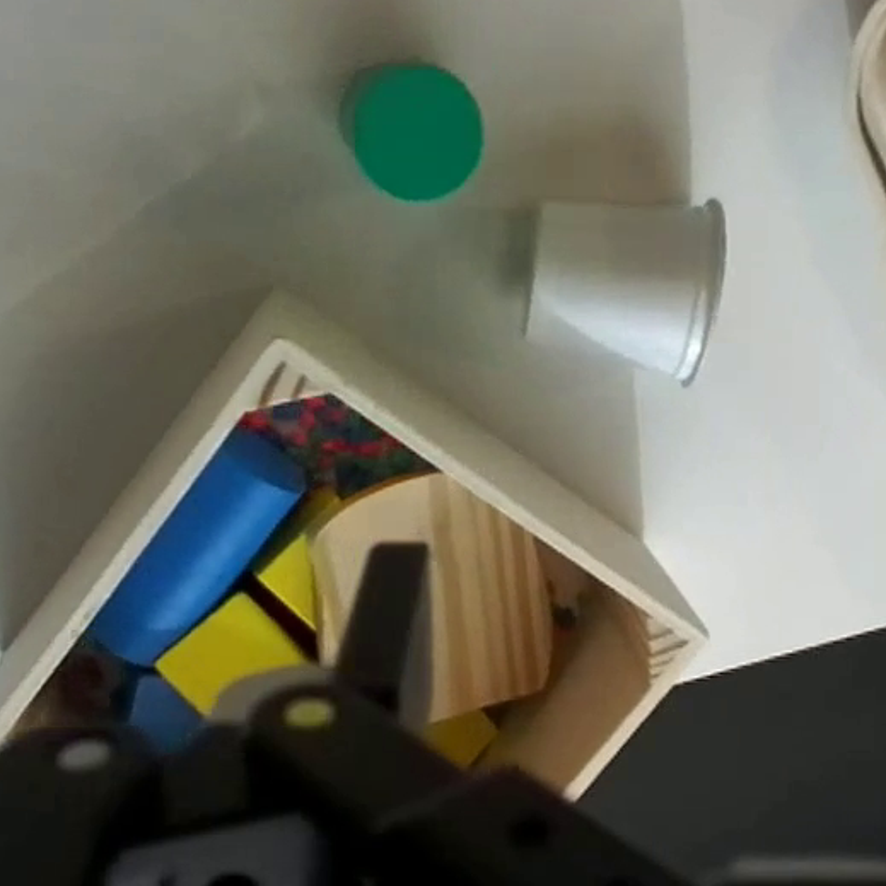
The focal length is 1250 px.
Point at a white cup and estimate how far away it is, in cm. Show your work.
Position in the image: (630, 280)
Endpoints: (524, 292), (719, 292)
Span in the image = 719 − 524 = 195 px
Actual span ≈ 4.7 cm
Depth = focal length × actual span / span in the image = 1250 × 4.7 / 195 = 30.1 cm
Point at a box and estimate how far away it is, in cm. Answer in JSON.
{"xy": [466, 466], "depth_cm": 29.0}
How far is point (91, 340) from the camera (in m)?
0.325
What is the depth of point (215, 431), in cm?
27.5
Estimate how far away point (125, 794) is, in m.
0.102
